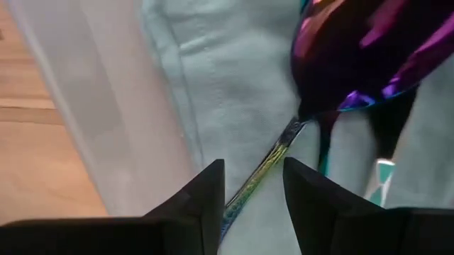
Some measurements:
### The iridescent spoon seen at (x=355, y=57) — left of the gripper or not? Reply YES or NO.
NO

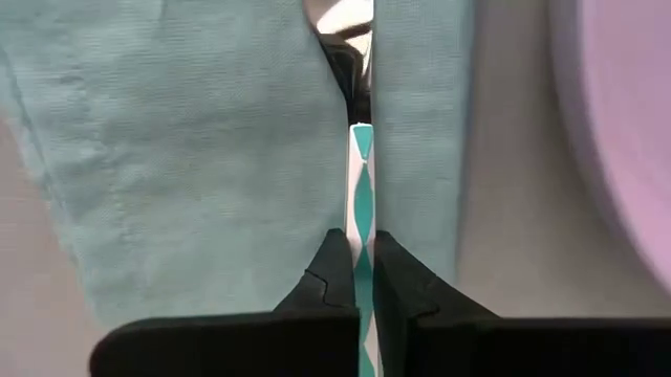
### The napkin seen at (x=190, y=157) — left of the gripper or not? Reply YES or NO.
YES

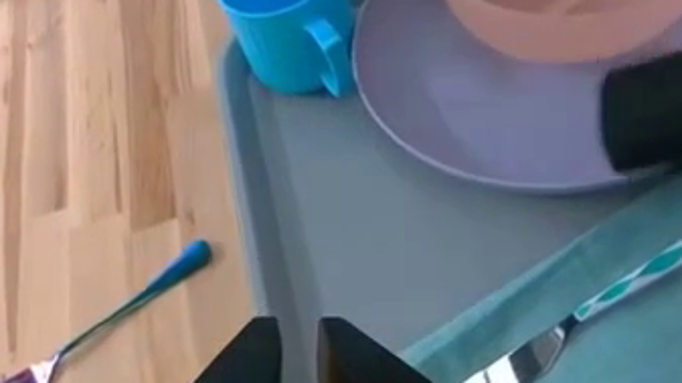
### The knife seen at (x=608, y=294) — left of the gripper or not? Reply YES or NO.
NO

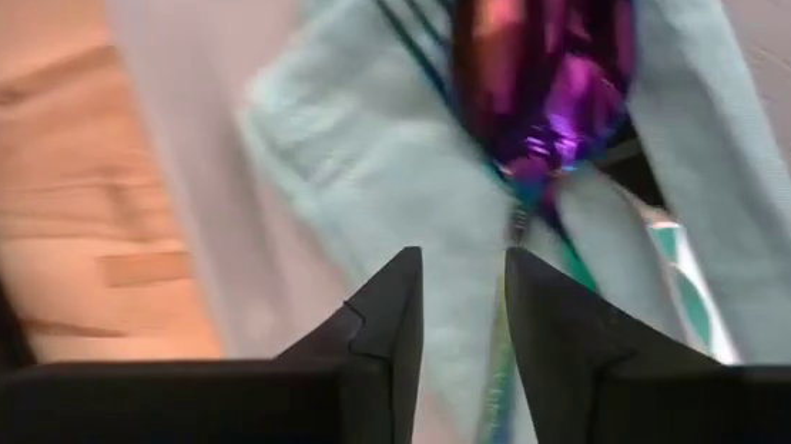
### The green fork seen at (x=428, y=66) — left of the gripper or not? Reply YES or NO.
YES

